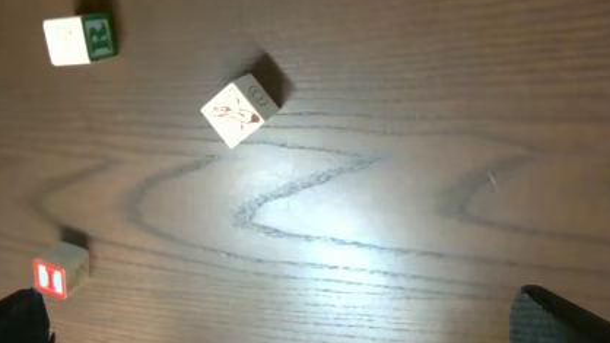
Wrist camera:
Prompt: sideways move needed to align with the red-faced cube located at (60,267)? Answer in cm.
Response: left 17 cm

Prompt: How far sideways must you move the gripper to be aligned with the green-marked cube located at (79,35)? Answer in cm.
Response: left 12 cm

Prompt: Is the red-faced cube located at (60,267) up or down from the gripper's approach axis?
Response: down

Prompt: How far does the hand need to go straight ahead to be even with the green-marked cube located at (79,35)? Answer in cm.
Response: approx. 23 cm

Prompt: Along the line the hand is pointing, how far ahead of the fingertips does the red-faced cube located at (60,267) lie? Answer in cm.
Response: approx. 23 cm

